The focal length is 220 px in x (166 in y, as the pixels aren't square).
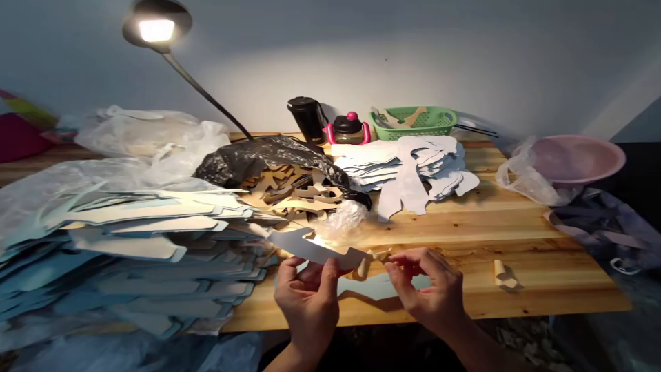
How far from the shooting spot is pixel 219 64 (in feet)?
2.462

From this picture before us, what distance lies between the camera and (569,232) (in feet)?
1.098

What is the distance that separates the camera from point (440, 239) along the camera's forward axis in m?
0.413

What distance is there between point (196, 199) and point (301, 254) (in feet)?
0.759

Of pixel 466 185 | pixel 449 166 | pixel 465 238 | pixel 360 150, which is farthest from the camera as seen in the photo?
pixel 360 150

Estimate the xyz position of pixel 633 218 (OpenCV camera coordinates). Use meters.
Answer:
(0.724, 0.107, 0.358)

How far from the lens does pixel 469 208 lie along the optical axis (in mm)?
464

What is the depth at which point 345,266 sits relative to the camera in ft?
0.904

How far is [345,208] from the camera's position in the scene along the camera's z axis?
1.556 feet

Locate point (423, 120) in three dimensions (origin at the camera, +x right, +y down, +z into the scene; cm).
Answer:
(33.7, -32.2, 74.1)

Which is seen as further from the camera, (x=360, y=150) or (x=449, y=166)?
(x=360, y=150)

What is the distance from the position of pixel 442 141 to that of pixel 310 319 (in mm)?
584

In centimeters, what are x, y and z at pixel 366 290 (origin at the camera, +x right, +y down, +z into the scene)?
(6.1, 23.0, 35.6)

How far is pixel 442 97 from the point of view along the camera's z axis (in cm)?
69.3

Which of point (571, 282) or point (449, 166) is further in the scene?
point (449, 166)

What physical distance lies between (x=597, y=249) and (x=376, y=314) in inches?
22.78

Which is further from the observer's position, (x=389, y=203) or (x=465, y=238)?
(x=389, y=203)

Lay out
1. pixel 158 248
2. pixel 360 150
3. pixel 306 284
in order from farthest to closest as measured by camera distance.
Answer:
pixel 360 150 → pixel 158 248 → pixel 306 284

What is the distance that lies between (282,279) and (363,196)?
23.9cm

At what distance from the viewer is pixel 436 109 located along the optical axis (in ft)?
2.267

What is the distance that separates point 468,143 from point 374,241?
1.917ft

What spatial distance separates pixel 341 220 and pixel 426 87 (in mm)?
655

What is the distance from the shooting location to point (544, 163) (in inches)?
24.66
